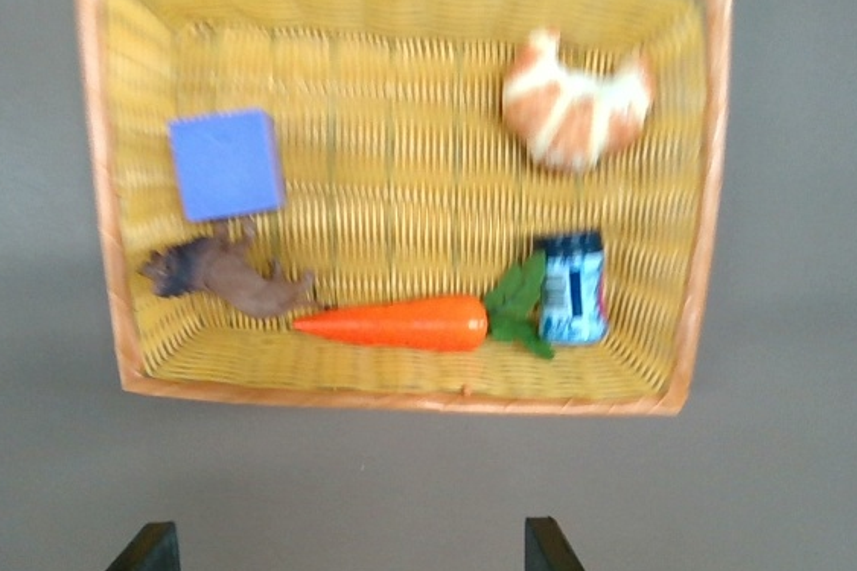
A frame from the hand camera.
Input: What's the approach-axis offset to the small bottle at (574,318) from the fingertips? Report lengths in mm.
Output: That'd be 251 mm.
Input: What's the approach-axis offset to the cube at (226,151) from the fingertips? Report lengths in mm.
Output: That'd be 221 mm.
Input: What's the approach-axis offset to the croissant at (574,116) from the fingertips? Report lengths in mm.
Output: That'd be 236 mm.
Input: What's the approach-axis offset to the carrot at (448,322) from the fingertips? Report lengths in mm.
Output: That'd be 262 mm.
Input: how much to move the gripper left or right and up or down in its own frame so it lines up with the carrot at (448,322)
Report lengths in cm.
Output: It's 5.3 cm right and 2.3 cm up in the gripper's frame.
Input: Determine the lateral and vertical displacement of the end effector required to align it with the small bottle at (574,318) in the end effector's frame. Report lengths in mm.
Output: It's 140 mm right and 27 mm up.
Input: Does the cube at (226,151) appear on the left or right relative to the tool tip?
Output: Left, that's it.
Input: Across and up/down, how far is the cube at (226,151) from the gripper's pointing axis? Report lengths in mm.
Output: In the gripper's own frame, pointing the fingers straight at the cube at (226,151) calls for a shift of 91 mm left and 136 mm up.
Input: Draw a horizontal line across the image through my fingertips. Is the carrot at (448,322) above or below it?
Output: The carrot at (448,322) appears above the fingertips in the image.
